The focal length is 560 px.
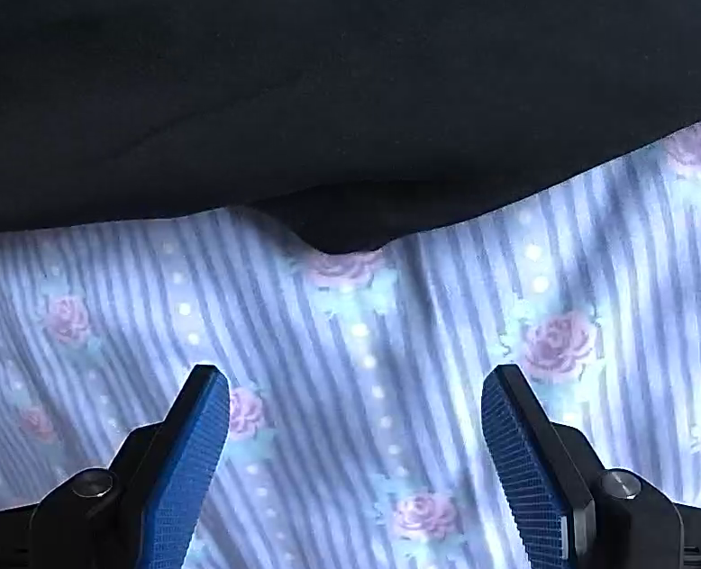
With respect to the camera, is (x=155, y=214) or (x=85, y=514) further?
(x=155, y=214)

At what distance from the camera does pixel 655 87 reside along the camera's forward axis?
0.116 metres

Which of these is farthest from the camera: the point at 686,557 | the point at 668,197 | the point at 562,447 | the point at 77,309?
the point at 77,309

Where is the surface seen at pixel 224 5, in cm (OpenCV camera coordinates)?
(-3.3, -7.2, 12.9)

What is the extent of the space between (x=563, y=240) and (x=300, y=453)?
10.0 centimetres

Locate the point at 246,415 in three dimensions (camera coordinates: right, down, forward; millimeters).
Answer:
(-32, 41, 169)

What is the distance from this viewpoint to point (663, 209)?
131mm

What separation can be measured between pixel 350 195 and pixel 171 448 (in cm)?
7.8

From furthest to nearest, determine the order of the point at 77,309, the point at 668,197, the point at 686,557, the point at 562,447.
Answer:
the point at 77,309 > the point at 668,197 > the point at 562,447 > the point at 686,557

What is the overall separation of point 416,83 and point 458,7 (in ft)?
0.070

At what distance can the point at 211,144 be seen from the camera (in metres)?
0.140

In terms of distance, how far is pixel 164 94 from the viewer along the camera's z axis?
0.139 m

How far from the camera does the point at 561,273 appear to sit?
0.142 meters

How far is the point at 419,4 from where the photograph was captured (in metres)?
0.120

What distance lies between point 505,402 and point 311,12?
0.101 meters

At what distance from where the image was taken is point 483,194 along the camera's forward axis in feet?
0.439

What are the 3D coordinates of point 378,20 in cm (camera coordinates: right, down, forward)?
(0.7, -6.3, 12.3)

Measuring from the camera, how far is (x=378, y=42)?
12.5cm

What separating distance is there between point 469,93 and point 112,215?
0.355ft

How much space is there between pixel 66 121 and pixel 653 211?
169mm

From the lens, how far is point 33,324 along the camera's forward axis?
17.4cm

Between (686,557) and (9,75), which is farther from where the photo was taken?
(9,75)
